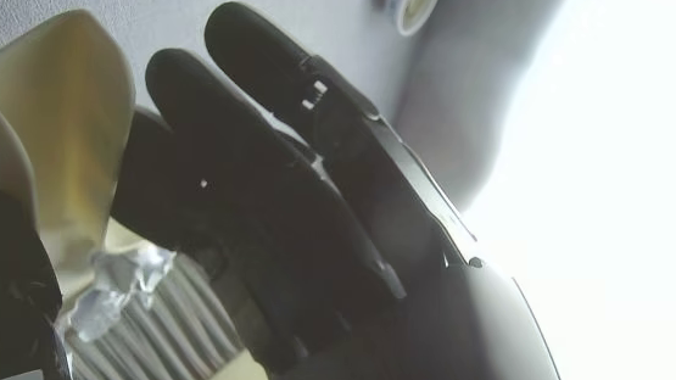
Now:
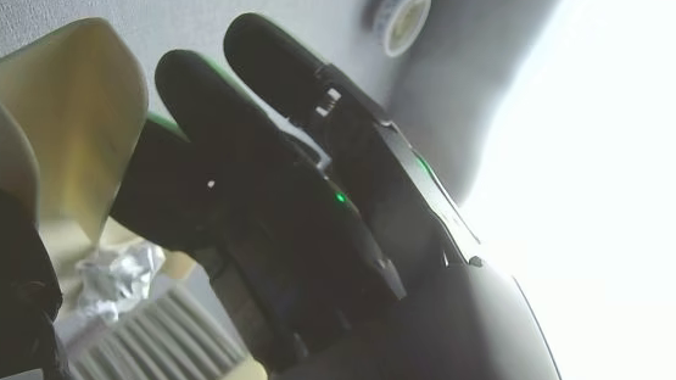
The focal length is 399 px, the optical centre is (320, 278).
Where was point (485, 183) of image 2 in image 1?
[505, 164]
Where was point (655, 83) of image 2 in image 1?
out of view
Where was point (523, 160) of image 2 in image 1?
[544, 138]
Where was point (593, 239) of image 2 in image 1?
[621, 218]
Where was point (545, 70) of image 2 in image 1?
[566, 42]
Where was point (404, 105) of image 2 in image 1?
[419, 86]
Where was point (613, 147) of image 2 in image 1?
[640, 121]
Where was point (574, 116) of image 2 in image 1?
[598, 90]
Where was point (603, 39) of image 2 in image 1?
[628, 6]
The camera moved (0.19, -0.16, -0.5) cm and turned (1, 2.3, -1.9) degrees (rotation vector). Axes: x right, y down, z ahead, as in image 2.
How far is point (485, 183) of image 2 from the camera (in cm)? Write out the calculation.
Same point in image 1: (505, 164)
Lens distortion: small
With the camera's turn undone = (505, 164) rotated by (-1, -2.3, 1.9) degrees = (489, 179)
Shift in x = 489 - 485 = 4 px, too small to triangulate
Estimated depth ≈ 41.2 cm
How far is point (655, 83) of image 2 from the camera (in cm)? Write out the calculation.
Same point in image 1: out of view, so can't triangulate
Estimated depth ≈ 27.3 cm
